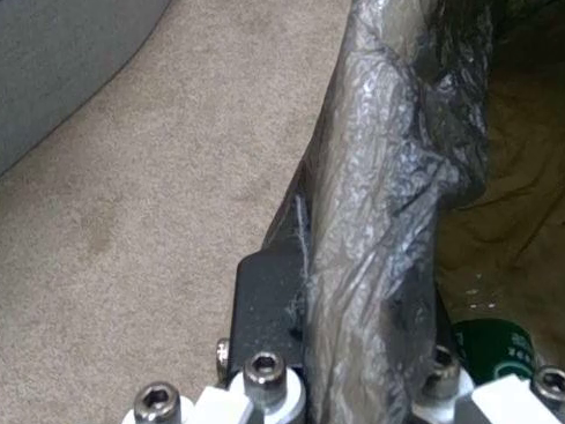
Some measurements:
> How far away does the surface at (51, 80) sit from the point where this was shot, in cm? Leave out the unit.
79.8
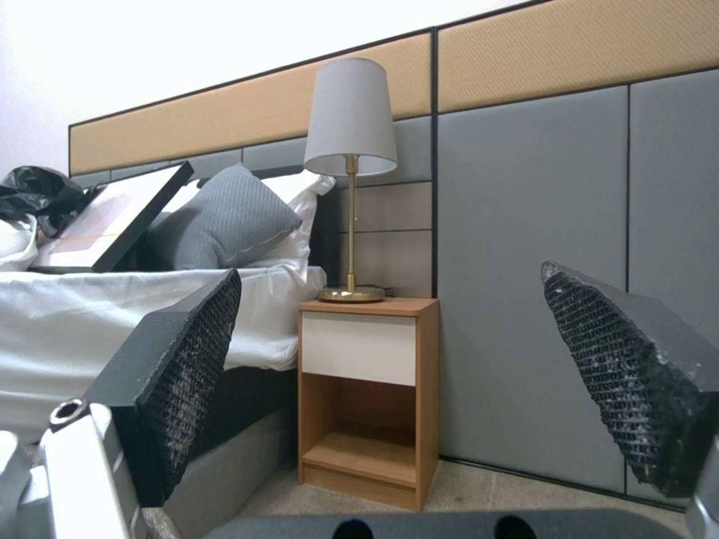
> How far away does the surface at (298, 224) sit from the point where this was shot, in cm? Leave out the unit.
118.8
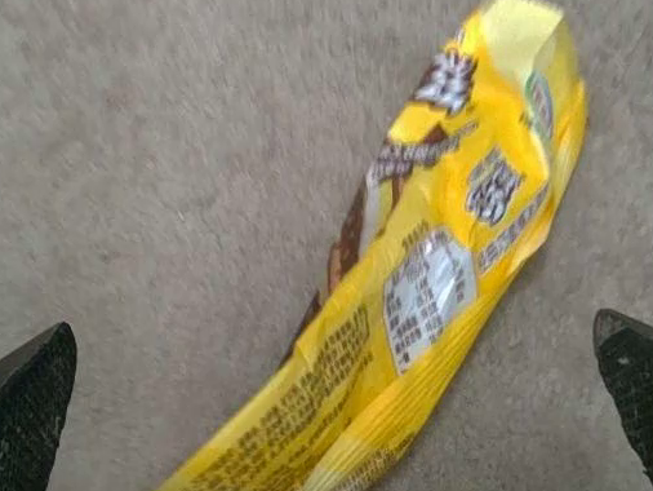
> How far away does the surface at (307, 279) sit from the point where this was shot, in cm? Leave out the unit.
20.0
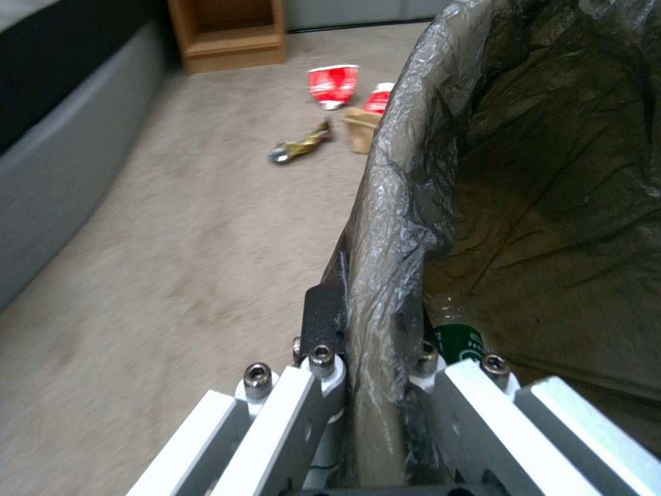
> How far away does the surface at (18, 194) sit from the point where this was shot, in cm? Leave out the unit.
64.5
